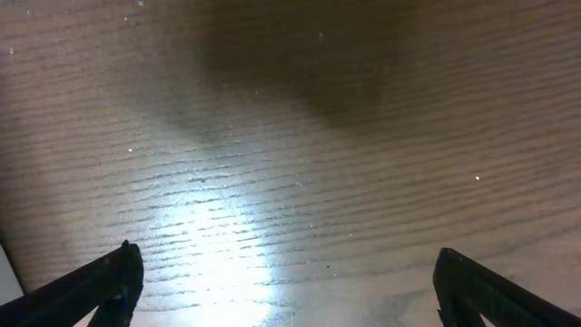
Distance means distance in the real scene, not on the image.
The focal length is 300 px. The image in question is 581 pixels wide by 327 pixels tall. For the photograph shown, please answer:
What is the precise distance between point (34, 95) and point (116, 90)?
0.122 ft

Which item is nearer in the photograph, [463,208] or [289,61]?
[289,61]

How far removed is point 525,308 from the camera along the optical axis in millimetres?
60

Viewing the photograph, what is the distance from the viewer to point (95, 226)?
15.1 cm

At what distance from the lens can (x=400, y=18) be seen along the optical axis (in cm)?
13.5

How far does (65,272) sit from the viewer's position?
6.17 inches

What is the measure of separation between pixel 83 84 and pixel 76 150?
32mm

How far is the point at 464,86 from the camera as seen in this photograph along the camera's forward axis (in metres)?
0.145

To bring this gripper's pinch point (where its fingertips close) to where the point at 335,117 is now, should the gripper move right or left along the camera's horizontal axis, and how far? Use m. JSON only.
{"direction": "right", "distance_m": 0.024}

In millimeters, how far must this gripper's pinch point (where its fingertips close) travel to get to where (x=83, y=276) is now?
56

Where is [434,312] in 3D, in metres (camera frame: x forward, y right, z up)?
(0.180, 0.091, -0.093)

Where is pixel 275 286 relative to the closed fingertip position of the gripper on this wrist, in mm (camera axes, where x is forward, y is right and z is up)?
(73, -7, -36)

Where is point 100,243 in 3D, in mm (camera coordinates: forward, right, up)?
(154, -99, -43)

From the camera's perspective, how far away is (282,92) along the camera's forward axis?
14.0cm

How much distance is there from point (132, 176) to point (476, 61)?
0.178 meters

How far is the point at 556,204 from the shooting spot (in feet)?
0.544

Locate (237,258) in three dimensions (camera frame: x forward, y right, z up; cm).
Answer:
(16.1, -2.8, -5.3)

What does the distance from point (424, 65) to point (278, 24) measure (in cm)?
7.3

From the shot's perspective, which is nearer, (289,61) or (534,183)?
(289,61)

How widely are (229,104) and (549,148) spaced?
171 mm

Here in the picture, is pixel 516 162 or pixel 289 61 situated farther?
pixel 516 162

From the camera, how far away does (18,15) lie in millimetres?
125

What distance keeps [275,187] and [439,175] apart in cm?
8.8

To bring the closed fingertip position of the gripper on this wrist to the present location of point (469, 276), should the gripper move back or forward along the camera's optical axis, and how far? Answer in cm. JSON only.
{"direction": "back", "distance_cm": 1.8}

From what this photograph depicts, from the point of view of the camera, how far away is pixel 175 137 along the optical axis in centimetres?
14.2
